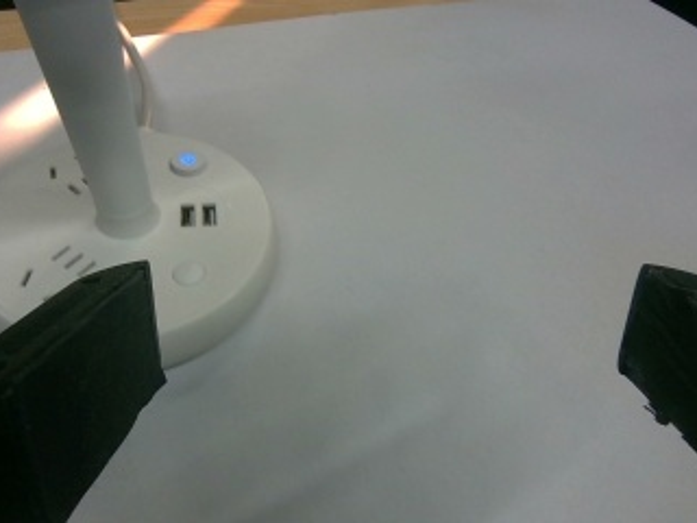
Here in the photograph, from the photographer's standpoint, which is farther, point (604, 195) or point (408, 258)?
point (604, 195)

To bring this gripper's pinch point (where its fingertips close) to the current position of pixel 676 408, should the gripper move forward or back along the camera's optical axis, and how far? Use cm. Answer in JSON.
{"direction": "back", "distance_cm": 3.8}

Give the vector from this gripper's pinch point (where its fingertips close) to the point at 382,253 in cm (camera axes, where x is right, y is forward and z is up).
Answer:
(0.9, 12.8, 1.1)

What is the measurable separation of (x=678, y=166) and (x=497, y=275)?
198 millimetres

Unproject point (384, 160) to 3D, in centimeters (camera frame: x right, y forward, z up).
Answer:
(2.2, 28.9, 6.2)

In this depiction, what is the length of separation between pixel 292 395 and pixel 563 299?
147 millimetres

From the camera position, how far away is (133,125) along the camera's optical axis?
0.518 feet

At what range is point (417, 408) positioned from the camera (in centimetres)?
19.3

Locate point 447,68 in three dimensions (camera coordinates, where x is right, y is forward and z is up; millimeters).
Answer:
(78, 371, 151)

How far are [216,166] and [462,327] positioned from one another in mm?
137

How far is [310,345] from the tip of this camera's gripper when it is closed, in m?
0.10

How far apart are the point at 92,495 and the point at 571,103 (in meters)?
0.39

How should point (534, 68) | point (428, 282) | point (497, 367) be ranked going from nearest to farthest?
point (497, 367)
point (428, 282)
point (534, 68)

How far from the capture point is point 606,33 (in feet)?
1.52

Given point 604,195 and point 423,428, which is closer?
point 423,428

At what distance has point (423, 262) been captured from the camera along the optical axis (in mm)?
243

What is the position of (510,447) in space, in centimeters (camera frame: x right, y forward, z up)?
(6.5, 19.0, -7.5)

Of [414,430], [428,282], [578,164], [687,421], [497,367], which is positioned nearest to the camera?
[687,421]

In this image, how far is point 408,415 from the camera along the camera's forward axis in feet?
0.63

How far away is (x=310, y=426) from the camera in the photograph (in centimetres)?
18.2

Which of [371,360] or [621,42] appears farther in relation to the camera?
[621,42]

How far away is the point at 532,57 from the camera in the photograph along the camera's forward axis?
1.330ft

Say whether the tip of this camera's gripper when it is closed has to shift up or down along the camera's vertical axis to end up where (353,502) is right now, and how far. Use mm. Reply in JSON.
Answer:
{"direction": "down", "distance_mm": 78}

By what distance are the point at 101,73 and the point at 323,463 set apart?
149 millimetres

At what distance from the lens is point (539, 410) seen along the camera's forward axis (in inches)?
7.94

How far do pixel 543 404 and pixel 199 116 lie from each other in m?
0.24

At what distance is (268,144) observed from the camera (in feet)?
0.92
